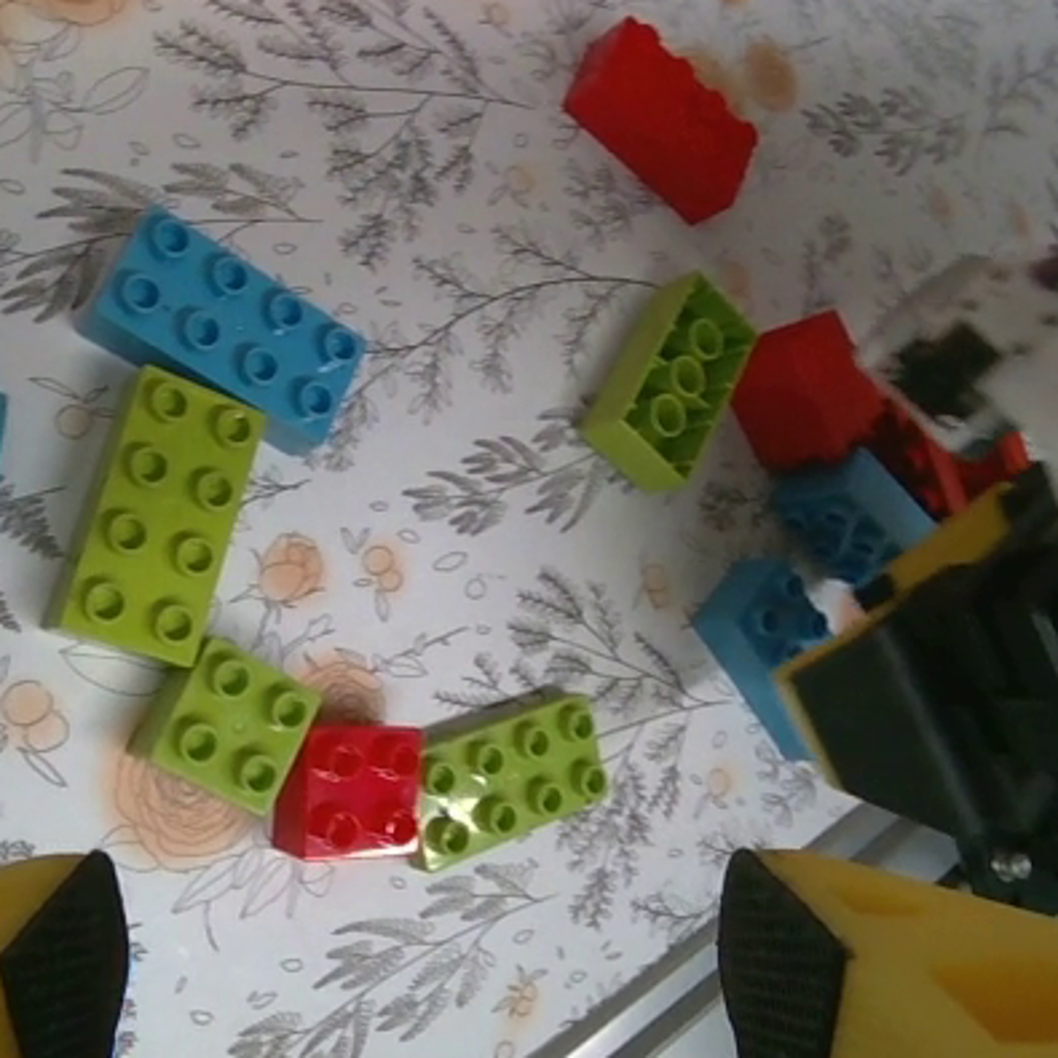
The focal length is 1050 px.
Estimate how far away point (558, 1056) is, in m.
0.294
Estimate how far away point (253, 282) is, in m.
0.256
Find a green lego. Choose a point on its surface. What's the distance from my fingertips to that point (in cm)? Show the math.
Where the fingertips would meet: at (422, 900), depth ≈ 9.4 cm
Green lego: at (657, 408), depth ≈ 32.3 cm
Forward = object depth − fingertip depth = 32.3 − 9.4 = 22.9 cm
Right of the fingertips ≈ 7.7 cm
Down from the fingertips ≈ -6.8 cm
Straight-line distance = √(forward² + right² + down²) = √(22.9² + 7.7² + (-6.8)²) = 25.1 cm
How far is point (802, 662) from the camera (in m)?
0.275
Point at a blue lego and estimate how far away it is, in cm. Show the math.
Position in the image: (183, 304)
Edges: (115, 268), (340, 398)
Size in pixels = √((340 − 115)² + (398 − 268)²) = 260 px
Real size ≈ 6.1 cm
Distance = focal length × real size / size in pixels = 1050 × 6.1 / 260 = 24.6 cm
